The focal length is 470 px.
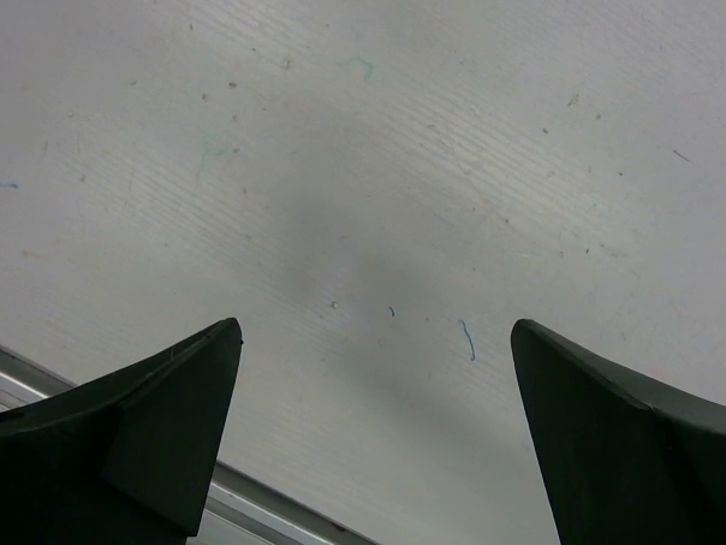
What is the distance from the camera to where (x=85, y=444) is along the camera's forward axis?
7.3 centimetres

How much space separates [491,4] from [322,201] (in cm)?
12.6

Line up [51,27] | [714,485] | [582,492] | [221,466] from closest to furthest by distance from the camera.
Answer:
1. [714,485]
2. [582,492]
3. [51,27]
4. [221,466]

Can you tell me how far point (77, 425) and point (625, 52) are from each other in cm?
26.5

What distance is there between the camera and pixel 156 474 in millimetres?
95

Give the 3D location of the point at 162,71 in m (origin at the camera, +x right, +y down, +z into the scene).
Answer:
(-0.099, -0.099, 0.236)

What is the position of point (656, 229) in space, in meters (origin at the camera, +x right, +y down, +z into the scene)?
(0.153, -0.023, 0.239)

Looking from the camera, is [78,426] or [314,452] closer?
[78,426]

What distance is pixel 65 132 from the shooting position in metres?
0.244

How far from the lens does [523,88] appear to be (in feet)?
0.756

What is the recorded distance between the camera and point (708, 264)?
0.791ft

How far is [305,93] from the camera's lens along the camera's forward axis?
0.771 ft

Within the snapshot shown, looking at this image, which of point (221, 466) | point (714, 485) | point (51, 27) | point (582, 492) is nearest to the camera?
point (714, 485)

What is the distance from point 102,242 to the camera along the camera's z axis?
253mm

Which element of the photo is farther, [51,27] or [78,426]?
[51,27]

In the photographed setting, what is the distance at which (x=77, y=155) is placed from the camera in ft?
0.805

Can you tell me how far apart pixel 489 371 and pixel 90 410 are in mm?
213

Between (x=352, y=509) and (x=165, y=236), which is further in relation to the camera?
(x=352, y=509)

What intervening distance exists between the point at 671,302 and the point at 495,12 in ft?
0.575

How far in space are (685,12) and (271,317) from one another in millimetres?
256

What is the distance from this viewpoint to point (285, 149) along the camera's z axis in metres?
0.240

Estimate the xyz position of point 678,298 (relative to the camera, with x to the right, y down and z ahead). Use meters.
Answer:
(0.169, 0.014, 0.245)

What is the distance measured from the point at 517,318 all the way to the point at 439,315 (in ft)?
0.138
